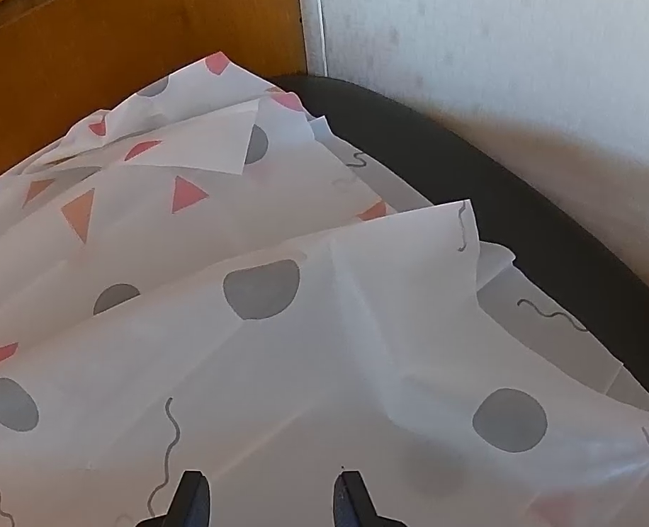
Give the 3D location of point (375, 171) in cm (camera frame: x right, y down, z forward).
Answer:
(3.6, -6.4, 29.6)

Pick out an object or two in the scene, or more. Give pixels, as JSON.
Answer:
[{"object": "pale wall", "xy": [563, 15]}]

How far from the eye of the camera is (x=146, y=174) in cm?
26.2

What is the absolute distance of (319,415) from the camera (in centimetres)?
17.8

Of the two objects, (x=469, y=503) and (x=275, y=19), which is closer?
(x=469, y=503)

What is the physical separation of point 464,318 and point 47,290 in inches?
9.42

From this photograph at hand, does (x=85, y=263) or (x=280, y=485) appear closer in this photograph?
(x=280, y=485)

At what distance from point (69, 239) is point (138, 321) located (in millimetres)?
123

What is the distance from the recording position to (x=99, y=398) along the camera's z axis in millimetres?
166

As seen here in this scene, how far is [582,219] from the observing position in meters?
0.28

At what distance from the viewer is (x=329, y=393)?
179mm

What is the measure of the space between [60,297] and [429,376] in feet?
0.70

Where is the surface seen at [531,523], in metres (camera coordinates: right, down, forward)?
(0.092, 0.101, 0.145)

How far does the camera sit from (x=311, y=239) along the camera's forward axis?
17.4cm

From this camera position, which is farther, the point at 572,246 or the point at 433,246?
the point at 572,246

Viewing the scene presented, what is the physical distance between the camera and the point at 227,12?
364 millimetres

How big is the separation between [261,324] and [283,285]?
1.7 centimetres

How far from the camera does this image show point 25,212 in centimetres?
28.3
